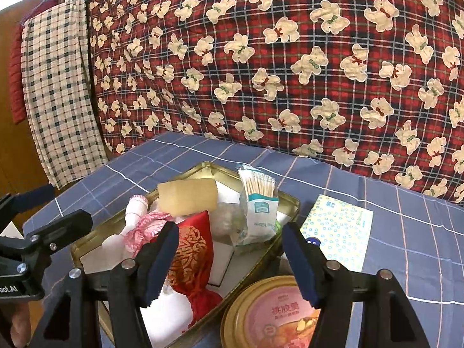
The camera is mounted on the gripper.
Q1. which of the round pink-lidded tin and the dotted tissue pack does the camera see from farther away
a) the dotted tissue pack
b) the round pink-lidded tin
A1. a

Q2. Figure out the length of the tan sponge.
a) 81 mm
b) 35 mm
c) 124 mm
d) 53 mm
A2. a

